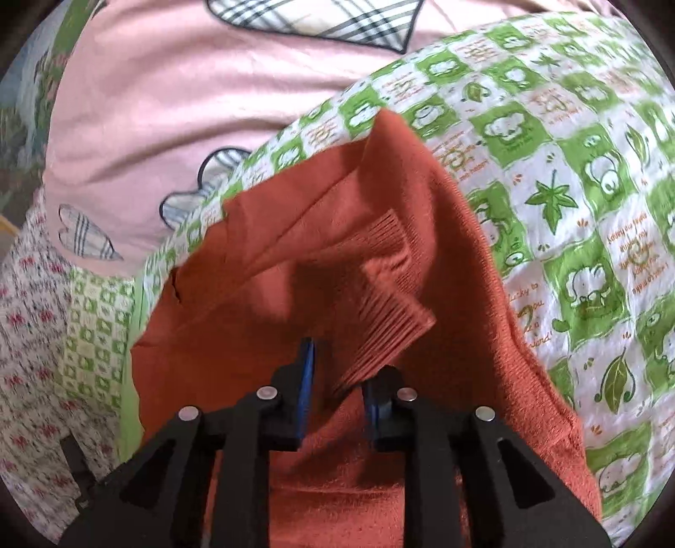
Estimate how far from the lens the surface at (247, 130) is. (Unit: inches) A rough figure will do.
The surface at (247, 130) appears at a camera distance of 9 inches.
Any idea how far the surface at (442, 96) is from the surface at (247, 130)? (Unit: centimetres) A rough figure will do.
distance from the surface at (442, 96) to the surface at (247, 130) is roughly 20 centimetres
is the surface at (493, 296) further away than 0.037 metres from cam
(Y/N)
Y.
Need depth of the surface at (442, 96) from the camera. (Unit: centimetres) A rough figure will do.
In camera coordinates, the surface at (442, 96) has a depth of 14 centimetres.
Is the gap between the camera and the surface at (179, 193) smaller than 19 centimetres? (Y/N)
N.
